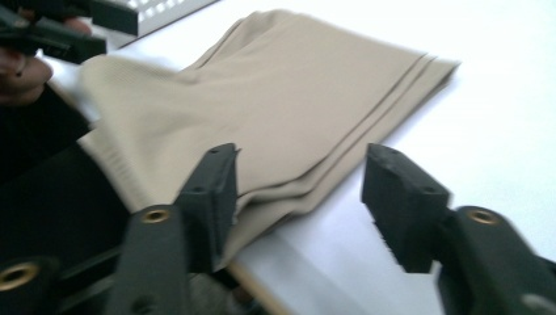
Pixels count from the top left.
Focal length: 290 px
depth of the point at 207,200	2.8 inches
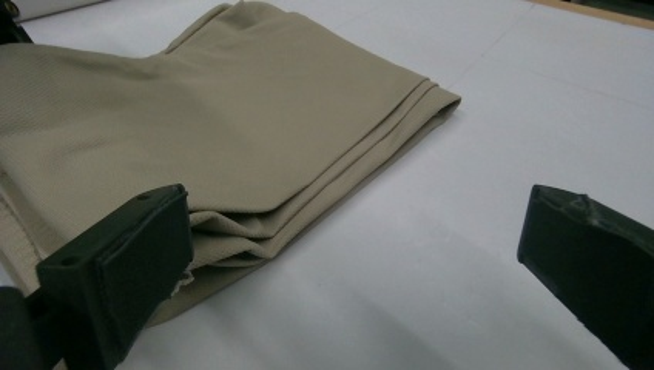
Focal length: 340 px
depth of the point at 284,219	5.9 inches
